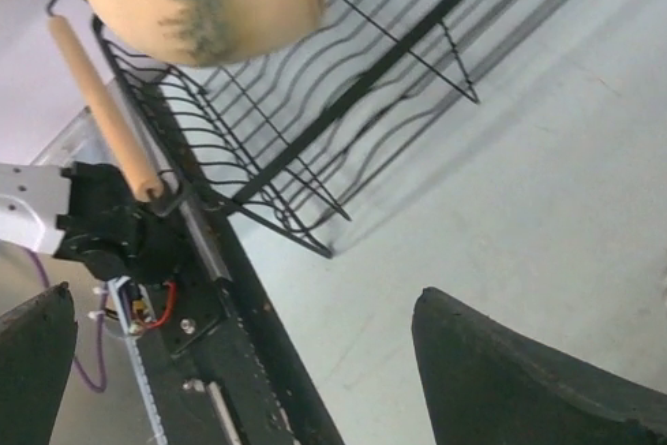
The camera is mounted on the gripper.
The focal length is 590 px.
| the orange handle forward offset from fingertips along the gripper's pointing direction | 177 millimeters |
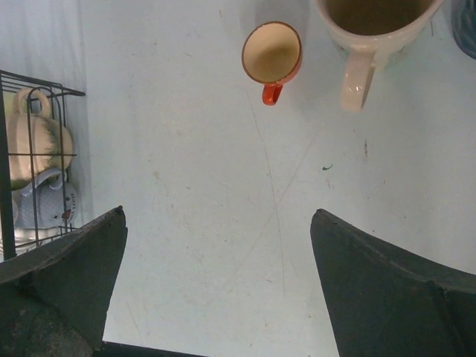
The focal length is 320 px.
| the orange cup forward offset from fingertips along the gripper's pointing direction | 270 millimeters |
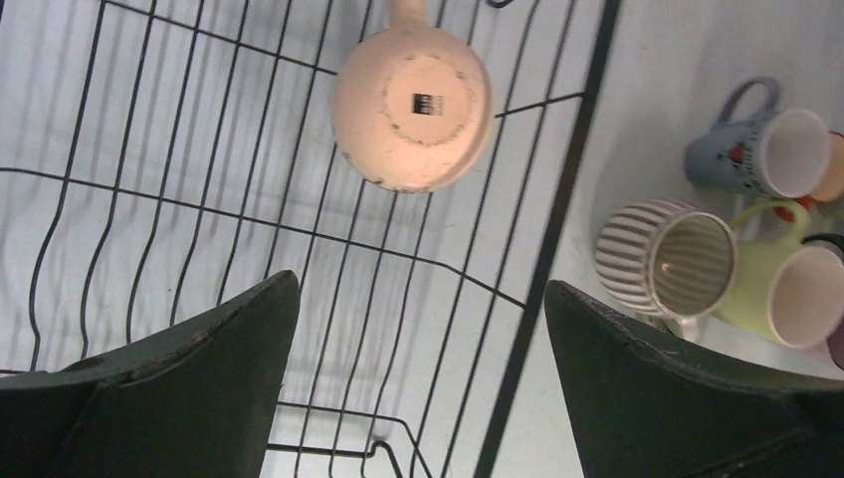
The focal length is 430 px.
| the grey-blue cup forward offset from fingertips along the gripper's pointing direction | 175 millimeters |
